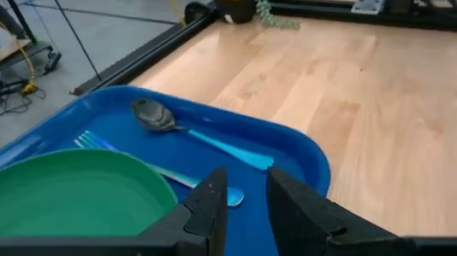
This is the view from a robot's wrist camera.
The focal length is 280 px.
### hey, is the fork at pixel column 88, row 140 to the right of the gripper right now? (yes/no)
no

### Is the spoon at pixel column 155, row 116 within the 200 millimetres mark from the gripper's fingertips when measured in a straight line? (yes/no)
no

